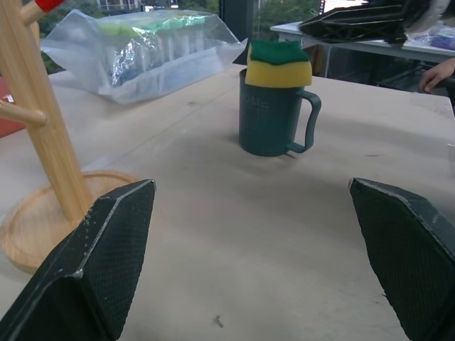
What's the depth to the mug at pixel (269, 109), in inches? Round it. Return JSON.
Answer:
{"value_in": 12}
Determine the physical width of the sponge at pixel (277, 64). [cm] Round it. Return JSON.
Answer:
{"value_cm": 6}
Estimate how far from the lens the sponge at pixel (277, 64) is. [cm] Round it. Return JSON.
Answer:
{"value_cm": 28}
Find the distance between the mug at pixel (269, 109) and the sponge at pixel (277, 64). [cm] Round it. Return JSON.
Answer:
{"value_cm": 5}
